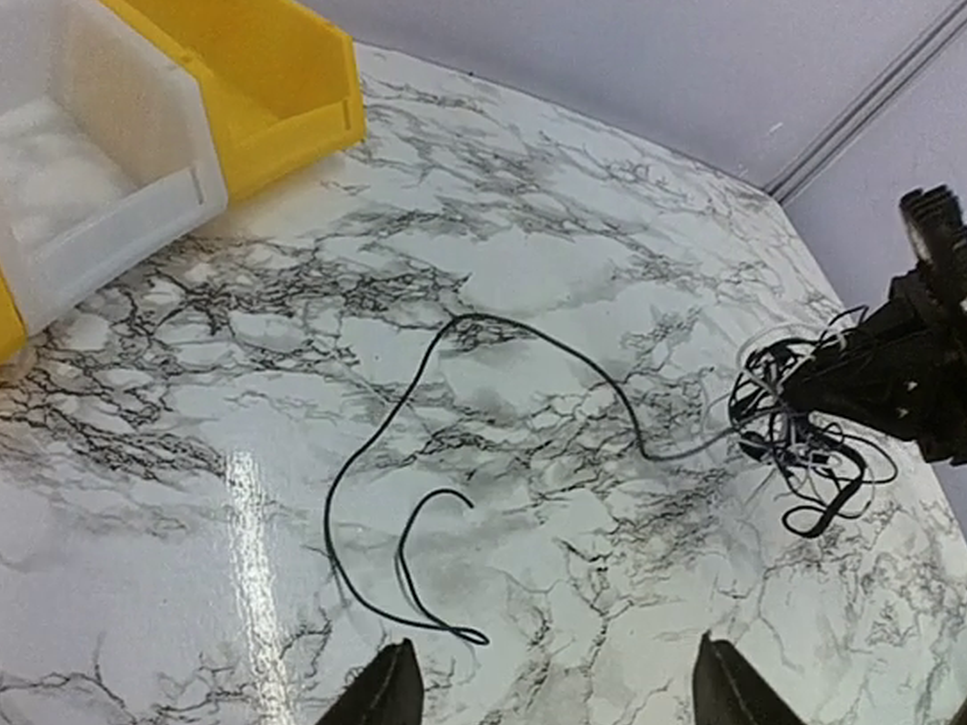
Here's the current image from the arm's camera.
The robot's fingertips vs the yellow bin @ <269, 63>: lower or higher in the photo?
Lower.
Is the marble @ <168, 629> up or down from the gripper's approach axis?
Down.
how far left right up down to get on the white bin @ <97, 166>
Left by 253 mm; up by 79 mm.
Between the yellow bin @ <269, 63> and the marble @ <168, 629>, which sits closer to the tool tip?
The marble.
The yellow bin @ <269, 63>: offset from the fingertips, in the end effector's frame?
Left by 188 mm; up by 127 mm; forward by 322 mm.
